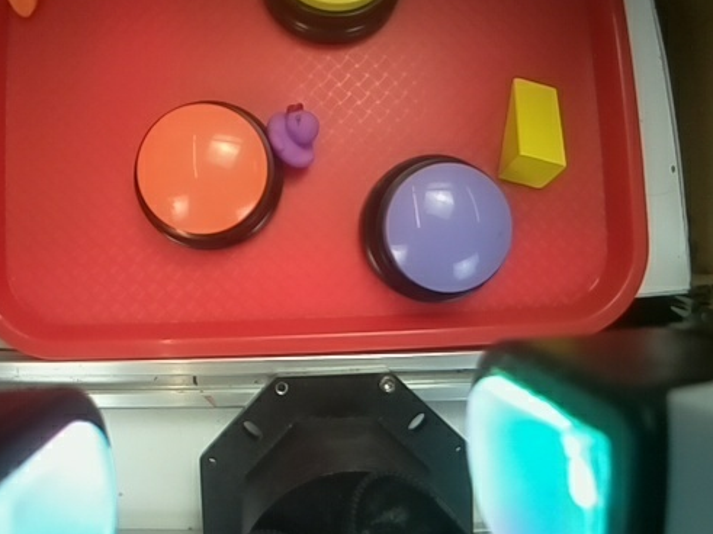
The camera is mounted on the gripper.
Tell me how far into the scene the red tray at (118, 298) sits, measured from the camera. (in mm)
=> 283 mm.
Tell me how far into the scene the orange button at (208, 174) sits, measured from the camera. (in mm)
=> 255 mm.
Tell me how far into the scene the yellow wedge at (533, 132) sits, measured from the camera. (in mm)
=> 280 mm.
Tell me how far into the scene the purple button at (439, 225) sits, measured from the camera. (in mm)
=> 258 mm.
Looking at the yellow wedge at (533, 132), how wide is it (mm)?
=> 33 mm.
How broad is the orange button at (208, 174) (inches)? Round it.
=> 3 in.
